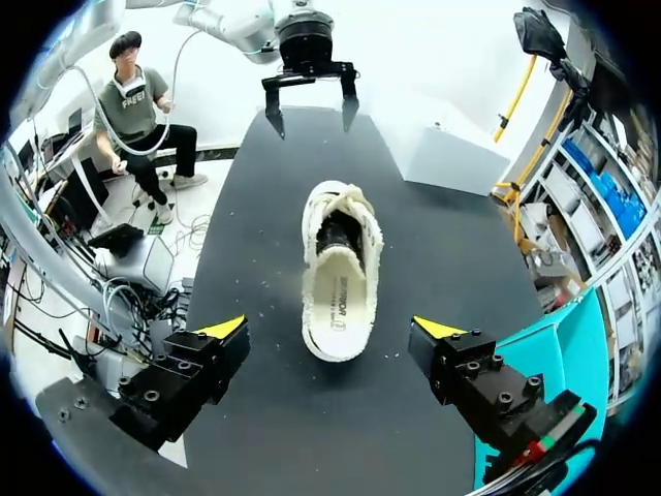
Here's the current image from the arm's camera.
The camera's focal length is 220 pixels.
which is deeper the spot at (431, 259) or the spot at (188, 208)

the spot at (188, 208)

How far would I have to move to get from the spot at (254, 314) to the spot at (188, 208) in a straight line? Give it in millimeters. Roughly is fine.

1409mm

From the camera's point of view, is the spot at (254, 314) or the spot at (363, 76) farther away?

the spot at (363, 76)

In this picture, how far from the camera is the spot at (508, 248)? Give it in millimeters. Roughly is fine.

391mm

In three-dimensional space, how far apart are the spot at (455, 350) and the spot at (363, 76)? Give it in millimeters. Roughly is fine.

1600mm

